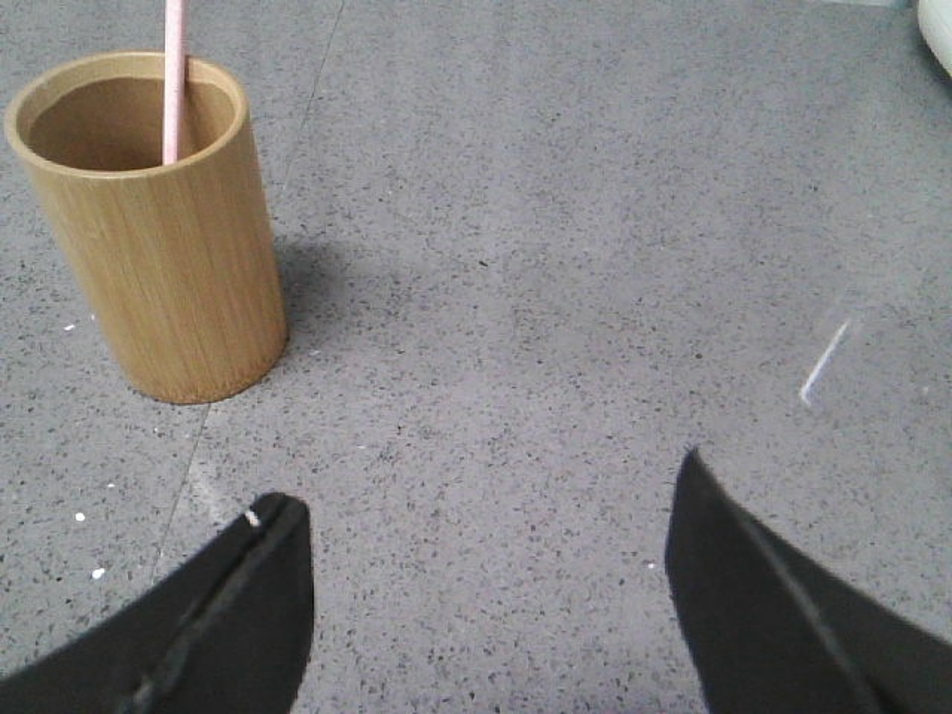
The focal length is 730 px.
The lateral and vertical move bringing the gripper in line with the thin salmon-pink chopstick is 12 centimeters to the left and 6 centimeters up.
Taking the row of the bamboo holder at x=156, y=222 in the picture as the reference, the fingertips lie below it.
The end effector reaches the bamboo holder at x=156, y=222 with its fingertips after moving 11 centimeters to the left, 2 centimeters up and 16 centimeters forward.
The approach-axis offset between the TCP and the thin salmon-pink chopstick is 20 centimeters.
